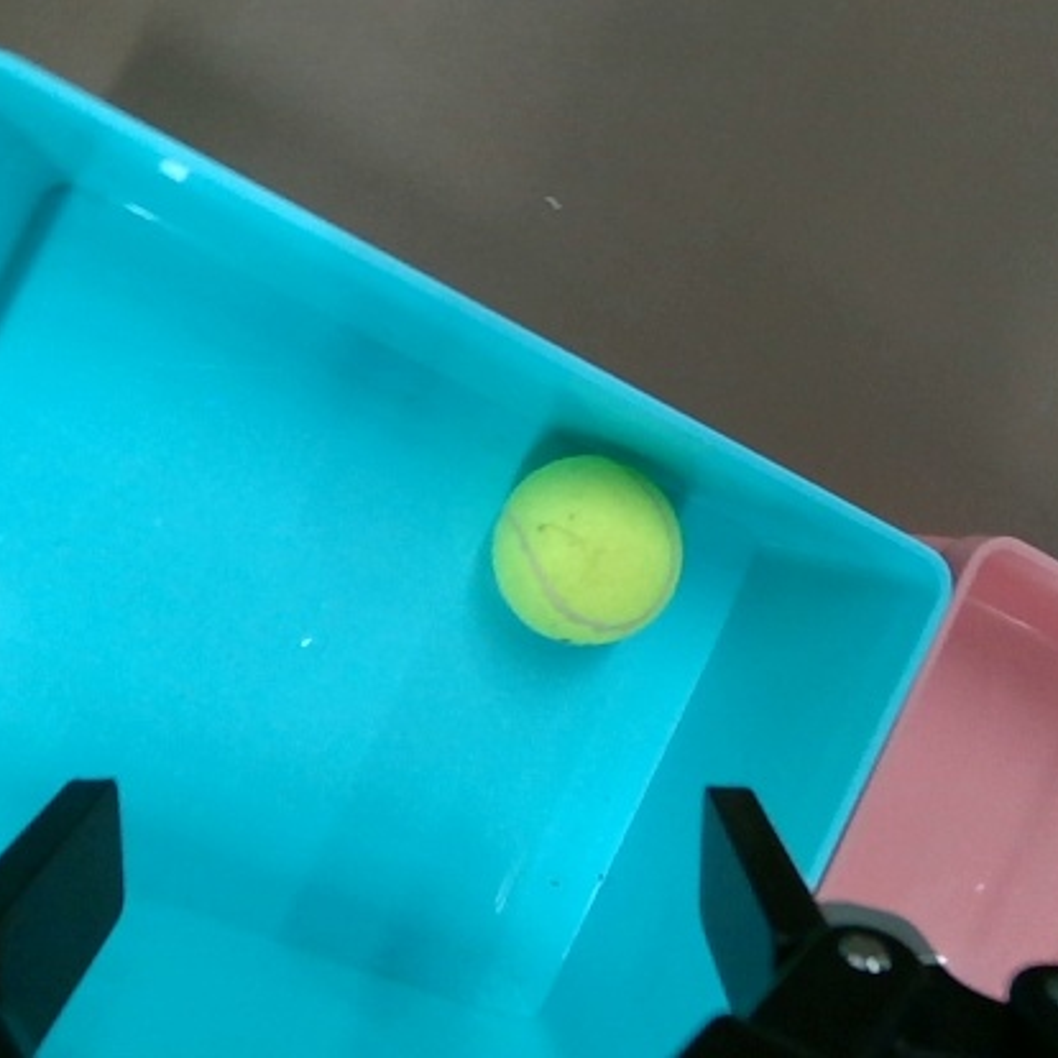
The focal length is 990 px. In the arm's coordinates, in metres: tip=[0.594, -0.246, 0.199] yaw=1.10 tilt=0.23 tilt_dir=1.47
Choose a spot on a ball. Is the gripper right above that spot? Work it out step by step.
Ball: at (583, 545)
Spot straight below the gripper: (331, 594)
Error right in the picture ≈ 0.077 m
Error up in the picture ≈ 0.022 m
Picture right, in the arm's axes = (cos(yaw), sin(yaw)) = (cos(1.10), sin(1.10)) = (0.454, 0.891)
Picture up, in the arm's axes = (-sin(yaw), cos(yaw)) = (-0.891, 0.454)
Move = error right × picture right + error up × picture up = 0.077 × (0.454, 0.891) + 0.022 × (-0.891, 0.454) = (0.015, 0.079) m
Goal = tip + move = (0.594, -0.246) + (0.015, 0.079) = (0.609, -0.167) m
Length of the move = √(0.015² + 0.079²) = 0.080 m
Lined up (within 0.02 m)? 0.080 ≥ 0.02, so no
